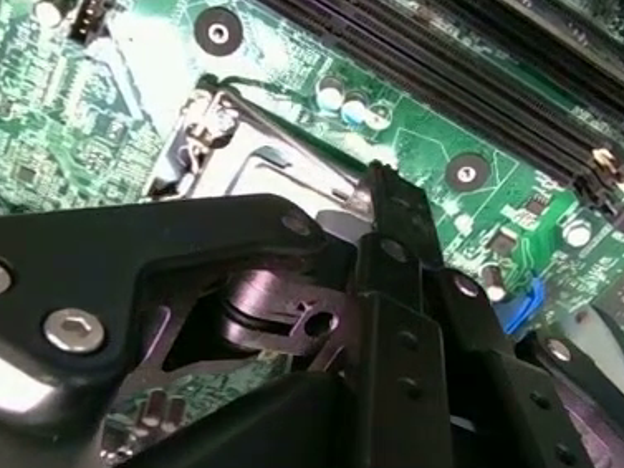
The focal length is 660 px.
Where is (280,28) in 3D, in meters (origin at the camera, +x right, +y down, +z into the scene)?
(-0.008, -0.050, 0.161)

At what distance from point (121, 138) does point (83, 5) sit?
0.038 meters

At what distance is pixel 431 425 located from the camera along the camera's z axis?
0.260 feet

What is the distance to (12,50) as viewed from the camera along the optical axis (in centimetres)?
16.9

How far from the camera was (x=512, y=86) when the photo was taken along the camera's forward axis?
162 mm

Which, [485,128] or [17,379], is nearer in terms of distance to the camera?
[17,379]

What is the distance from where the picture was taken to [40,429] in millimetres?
71

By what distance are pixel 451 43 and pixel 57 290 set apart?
0.377 ft

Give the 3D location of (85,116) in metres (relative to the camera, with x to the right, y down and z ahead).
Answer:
(-0.060, -0.031, 0.177)

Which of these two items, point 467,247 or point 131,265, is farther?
point 467,247

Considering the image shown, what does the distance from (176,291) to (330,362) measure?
0.027m

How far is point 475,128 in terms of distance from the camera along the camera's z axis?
168 millimetres

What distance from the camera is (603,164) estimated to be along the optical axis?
0.168m

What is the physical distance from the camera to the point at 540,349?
11.8cm

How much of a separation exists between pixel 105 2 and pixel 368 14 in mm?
60

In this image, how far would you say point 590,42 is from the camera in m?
0.136

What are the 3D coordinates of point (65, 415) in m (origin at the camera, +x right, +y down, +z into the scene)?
(-0.026, 0.019, 0.070)

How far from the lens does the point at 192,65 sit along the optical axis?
16.8 cm

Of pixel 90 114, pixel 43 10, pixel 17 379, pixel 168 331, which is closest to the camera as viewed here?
pixel 17 379

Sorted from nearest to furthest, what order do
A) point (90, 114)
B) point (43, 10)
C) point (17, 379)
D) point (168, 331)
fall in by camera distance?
1. point (17, 379)
2. point (168, 331)
3. point (43, 10)
4. point (90, 114)

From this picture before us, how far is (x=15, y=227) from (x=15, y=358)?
0.87 inches

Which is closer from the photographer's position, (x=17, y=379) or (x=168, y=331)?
(x=17, y=379)

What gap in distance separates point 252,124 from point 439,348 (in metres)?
0.096
